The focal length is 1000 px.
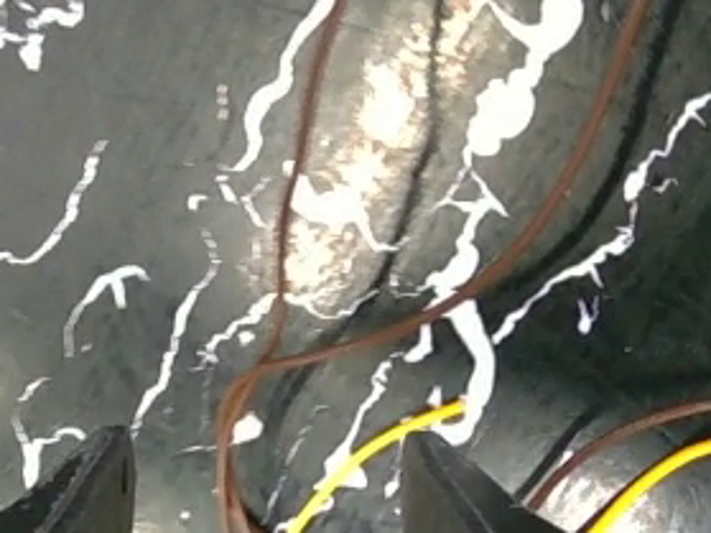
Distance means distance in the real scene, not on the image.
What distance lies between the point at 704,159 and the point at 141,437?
11.9 centimetres

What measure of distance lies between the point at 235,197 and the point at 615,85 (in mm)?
68

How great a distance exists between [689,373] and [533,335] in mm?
24

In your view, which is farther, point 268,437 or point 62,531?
point 268,437

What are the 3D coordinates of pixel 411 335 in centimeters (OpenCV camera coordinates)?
(0.9, 1.2, 17.4)

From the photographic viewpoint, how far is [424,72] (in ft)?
0.54

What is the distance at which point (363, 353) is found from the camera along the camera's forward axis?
178 millimetres

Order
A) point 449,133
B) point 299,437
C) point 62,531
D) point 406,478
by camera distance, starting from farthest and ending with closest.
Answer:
1. point 299,437
2. point 449,133
3. point 406,478
4. point 62,531

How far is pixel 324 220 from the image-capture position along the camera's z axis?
176 mm

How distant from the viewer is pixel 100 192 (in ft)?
0.63

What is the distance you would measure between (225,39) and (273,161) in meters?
0.02

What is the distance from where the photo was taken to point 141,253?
19.2cm

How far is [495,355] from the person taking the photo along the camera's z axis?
6.64 inches

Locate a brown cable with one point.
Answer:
[574, 177]

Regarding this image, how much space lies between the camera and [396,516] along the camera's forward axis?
0.598ft

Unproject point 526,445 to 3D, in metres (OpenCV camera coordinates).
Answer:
(0.029, 0.030, 0.170)

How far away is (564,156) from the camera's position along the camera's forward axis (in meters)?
0.16

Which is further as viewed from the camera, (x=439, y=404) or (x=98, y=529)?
(x=439, y=404)
